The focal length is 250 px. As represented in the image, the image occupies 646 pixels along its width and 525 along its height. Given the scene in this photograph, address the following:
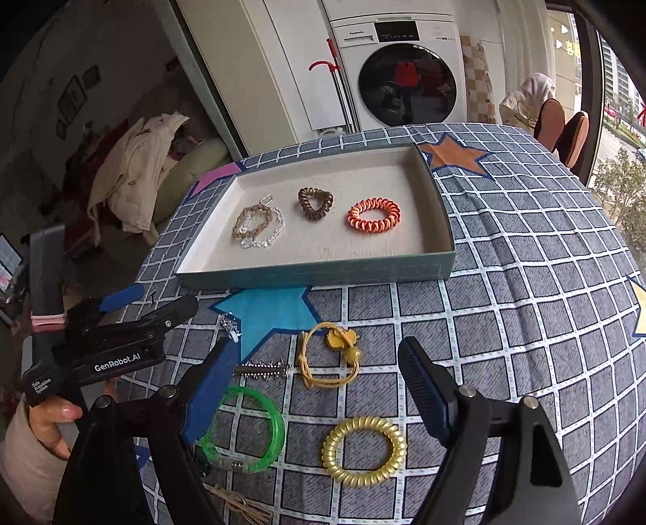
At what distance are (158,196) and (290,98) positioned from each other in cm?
75.0

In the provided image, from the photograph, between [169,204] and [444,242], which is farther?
[169,204]

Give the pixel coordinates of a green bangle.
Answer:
(246, 432)

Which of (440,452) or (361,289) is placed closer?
(440,452)

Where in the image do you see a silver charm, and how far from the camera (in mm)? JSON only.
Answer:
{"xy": [229, 325], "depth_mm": 230}

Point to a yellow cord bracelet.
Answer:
(329,360)

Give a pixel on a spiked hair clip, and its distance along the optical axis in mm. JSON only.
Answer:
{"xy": [263, 368], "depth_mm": 189}

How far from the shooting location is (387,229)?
0.801 ft

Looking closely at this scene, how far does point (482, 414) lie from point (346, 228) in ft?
0.755

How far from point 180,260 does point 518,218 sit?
0.404m

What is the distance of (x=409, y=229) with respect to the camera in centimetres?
24.0

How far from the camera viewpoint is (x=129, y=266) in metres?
1.192

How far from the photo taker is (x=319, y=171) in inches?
13.86

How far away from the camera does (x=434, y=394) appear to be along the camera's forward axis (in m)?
0.070

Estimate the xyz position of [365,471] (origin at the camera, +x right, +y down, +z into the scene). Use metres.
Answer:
(0.034, 0.131, 0.126)

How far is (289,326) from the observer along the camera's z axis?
0.705 ft

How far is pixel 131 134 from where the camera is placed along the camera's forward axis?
0.857 metres

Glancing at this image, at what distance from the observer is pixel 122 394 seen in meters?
0.214

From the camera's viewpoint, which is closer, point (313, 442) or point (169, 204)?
point (313, 442)

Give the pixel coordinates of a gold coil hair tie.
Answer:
(363,450)

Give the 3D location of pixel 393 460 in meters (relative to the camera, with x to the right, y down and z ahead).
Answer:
(0.050, 0.119, 0.121)

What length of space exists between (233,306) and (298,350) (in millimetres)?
92
